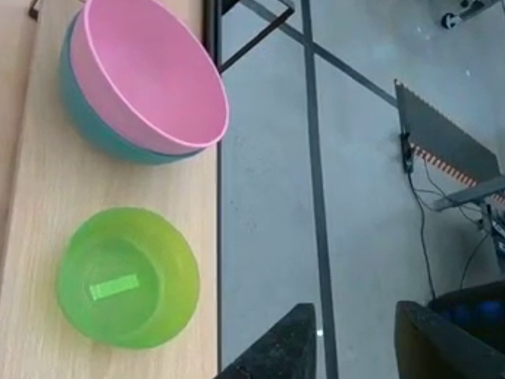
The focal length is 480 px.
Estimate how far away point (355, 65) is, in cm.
259.1
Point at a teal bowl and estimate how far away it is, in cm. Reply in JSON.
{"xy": [94, 128], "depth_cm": 39.0}
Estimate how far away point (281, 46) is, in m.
2.188
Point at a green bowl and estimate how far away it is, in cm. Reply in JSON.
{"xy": [126, 275], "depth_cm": 42.7}
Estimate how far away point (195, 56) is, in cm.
46.2
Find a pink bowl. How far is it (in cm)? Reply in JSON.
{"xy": [147, 74], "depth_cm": 45.8}
